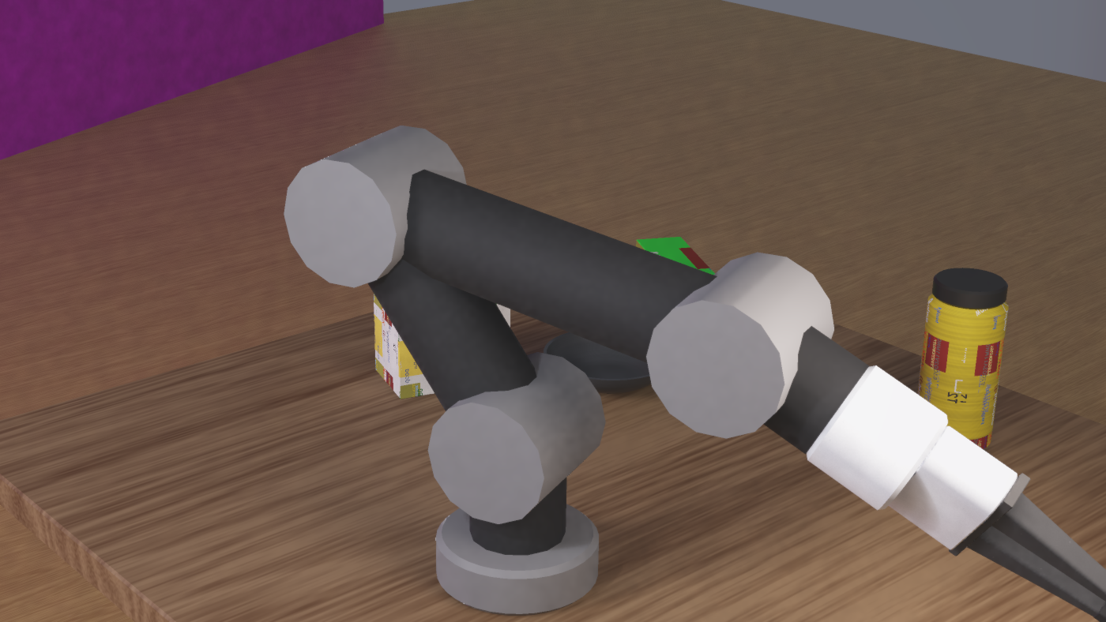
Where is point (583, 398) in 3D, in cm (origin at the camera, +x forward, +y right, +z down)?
(109.5, 2.1, 5.9)

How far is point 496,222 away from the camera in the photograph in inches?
40.18

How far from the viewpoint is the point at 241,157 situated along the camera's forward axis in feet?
15.800

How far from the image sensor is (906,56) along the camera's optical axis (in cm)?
619.8

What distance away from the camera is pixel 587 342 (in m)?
1.480

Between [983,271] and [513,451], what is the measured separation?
47.1cm

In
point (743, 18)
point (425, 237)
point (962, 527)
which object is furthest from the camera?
point (743, 18)

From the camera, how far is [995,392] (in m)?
1.303

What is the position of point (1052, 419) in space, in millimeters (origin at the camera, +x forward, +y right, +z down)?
(1384, 428, 93)

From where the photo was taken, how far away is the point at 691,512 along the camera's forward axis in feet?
4.011

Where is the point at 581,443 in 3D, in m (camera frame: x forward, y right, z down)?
(1.084, 0.019, 0.089)

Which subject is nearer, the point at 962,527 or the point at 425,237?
the point at 962,527

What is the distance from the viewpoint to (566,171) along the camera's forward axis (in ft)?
15.531

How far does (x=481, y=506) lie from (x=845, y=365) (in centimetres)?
26.7

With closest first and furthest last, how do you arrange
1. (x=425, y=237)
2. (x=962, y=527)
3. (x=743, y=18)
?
(x=962, y=527) → (x=425, y=237) → (x=743, y=18)

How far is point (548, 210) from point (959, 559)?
3.280m

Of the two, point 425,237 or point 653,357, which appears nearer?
point 653,357

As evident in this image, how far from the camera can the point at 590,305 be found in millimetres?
990

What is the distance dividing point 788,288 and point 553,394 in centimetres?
18.8

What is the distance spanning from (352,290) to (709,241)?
0.960 meters

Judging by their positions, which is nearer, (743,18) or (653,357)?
(653,357)

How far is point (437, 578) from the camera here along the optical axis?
113.0cm
